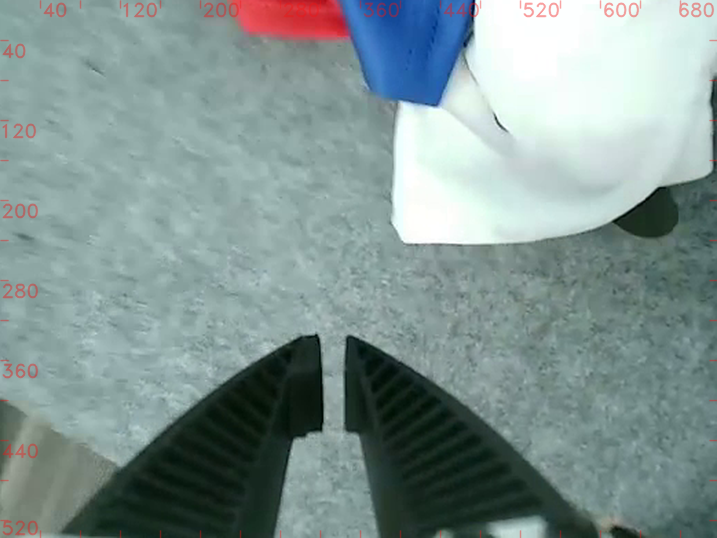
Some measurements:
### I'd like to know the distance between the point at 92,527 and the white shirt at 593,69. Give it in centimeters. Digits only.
15.1

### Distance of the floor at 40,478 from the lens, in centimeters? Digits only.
111.5

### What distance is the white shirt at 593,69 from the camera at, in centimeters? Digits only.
16.1

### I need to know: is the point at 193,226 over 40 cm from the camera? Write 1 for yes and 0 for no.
0

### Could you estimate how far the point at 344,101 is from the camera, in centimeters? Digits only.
24.1

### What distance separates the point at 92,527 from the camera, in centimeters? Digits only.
8.2

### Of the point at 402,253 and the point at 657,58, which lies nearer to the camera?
point at 657,58

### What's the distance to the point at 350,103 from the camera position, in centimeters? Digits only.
24.1

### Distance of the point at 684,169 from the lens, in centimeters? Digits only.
16.7

